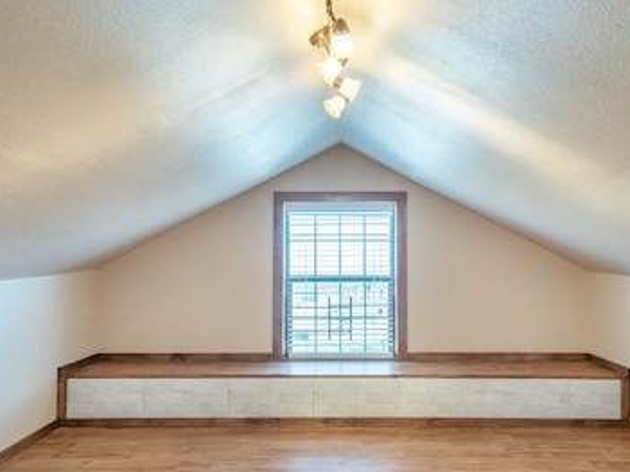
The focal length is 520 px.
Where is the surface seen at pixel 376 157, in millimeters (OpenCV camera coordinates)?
(542, -686, 4510)

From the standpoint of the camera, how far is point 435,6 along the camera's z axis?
1.72m

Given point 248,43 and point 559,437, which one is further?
point 559,437

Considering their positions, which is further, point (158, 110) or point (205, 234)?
point (205, 234)

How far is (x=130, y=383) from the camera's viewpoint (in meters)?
4.20

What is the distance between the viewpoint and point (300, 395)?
4108 mm

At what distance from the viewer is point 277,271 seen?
4726 mm

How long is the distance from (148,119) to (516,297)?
360 cm

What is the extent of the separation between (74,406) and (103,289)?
1067 millimetres

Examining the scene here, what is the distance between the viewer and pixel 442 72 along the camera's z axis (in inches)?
86.1

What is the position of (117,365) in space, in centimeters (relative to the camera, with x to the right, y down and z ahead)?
(-171, 113, 453)

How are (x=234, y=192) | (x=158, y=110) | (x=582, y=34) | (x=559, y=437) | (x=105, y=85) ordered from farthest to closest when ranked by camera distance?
(x=234, y=192) > (x=559, y=437) > (x=158, y=110) > (x=105, y=85) > (x=582, y=34)

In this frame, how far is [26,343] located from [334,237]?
260 cm

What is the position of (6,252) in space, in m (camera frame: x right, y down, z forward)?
(-1.76, 0.10, 3.03)

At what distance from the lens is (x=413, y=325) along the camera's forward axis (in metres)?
4.64

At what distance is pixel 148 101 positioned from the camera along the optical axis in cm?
216

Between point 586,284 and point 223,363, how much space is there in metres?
3.37

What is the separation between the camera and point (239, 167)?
3.80 m

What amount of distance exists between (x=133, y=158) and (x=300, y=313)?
8.20ft

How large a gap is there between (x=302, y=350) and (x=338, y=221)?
1247 mm

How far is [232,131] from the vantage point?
298cm

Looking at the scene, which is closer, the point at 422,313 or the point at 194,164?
the point at 194,164

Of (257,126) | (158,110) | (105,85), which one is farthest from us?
(257,126)
